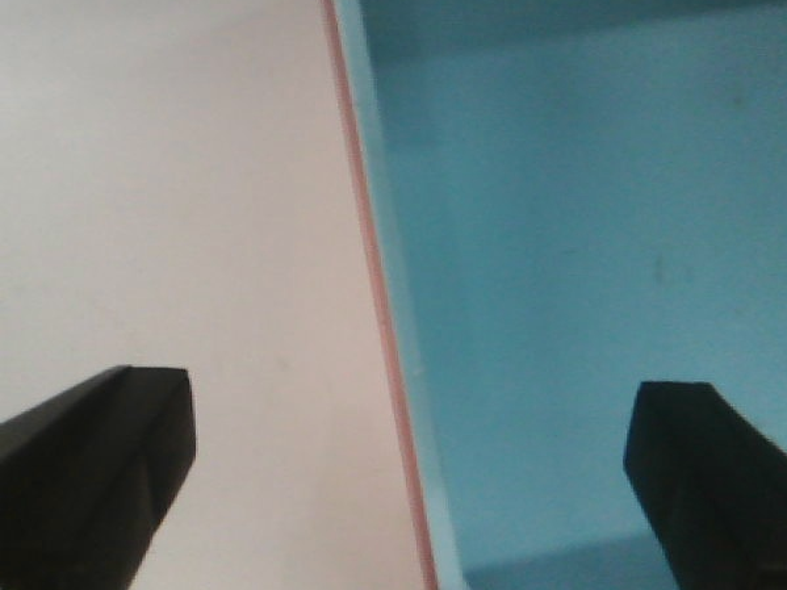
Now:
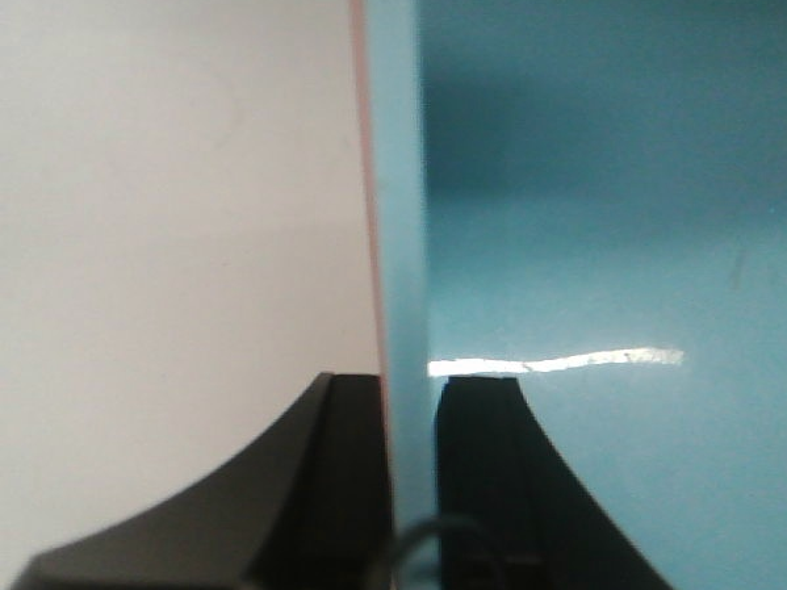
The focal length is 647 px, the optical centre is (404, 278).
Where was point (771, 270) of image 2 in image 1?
out of view
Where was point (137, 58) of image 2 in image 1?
[33, 314]
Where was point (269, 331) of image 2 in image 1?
out of view
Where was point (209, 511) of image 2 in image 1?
on the gripper
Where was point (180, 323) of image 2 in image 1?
out of view
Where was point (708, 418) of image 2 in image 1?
out of view
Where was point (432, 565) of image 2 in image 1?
moved
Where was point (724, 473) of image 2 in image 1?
out of view
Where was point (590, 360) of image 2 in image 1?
out of view
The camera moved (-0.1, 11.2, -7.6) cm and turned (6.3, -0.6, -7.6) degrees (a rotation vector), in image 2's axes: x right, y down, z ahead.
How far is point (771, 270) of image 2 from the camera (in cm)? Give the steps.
Same point in image 1: out of view, so can't triangulate
Depth by eye: about 19.8 cm
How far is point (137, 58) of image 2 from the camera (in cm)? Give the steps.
Same point in image 1: (33, 314)
Lens distortion: small
Corrected for the turn = (33, 314) rotated by (-6.3, 0.6, 7.6) degrees = (33, 336)
Parallax in y = 336 - 58 = 278 px
Pixels from centre = 336 - 278 = 58 px
Depth = (focal length * move down - pixels from centre * move ahead) / parallax = (647 * 11.2 - 58 * (-7.6)) / 278 = (7246.4 - (-440.8)) / 278 = 7687.2 / 278 = 27.7 cm
